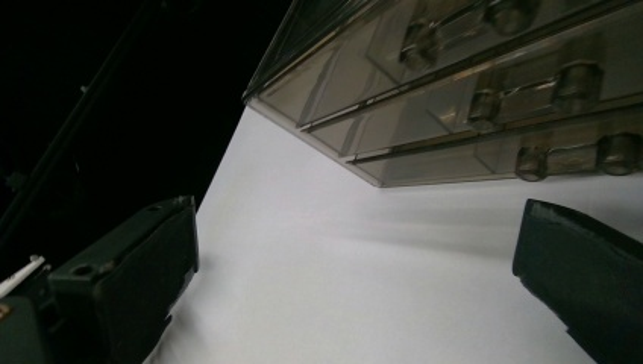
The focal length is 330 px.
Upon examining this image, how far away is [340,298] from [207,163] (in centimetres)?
106.9

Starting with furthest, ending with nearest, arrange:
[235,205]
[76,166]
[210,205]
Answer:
[76,166] → [210,205] → [235,205]

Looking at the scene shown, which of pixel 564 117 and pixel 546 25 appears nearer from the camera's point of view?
pixel 546 25

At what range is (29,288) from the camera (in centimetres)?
34.8

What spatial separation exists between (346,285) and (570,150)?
0.136 m

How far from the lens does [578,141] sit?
0.358ft

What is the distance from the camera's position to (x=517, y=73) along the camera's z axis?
0.093 m

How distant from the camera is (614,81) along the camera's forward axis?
0.084 meters

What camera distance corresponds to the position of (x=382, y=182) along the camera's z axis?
0.205 meters

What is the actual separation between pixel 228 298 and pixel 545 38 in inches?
13.20

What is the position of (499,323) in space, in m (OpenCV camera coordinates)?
(0.068, 0.053, 0.124)

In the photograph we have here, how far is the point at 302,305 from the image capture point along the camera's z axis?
23.0 cm

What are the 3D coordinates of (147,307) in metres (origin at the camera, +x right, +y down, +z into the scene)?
(-0.034, 0.025, 0.065)

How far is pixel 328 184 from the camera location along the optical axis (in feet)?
0.893

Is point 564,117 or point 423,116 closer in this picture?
point 564,117

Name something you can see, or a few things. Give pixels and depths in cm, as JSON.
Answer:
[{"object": "drawer handle", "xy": [569, 158], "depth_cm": 11.2}]

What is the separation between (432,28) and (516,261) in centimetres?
6.6

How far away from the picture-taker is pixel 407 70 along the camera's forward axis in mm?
107
